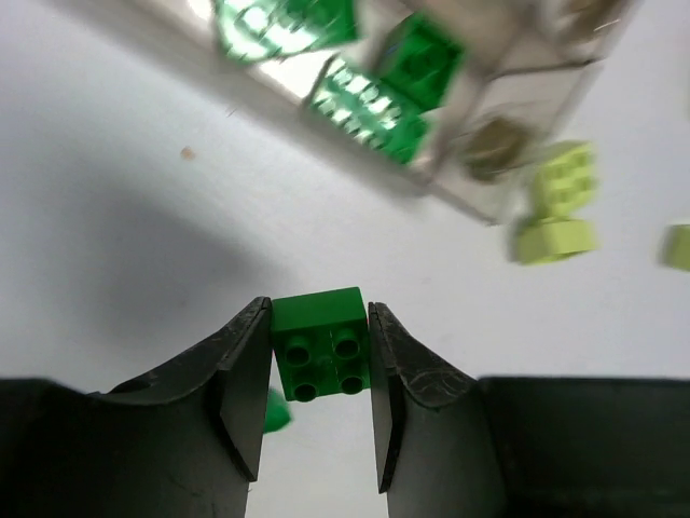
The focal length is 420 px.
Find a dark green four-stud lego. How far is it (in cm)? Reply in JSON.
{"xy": [320, 343], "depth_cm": 13.2}
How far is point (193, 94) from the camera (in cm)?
19.8
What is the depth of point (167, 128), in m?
0.200
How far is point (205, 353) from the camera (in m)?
0.094
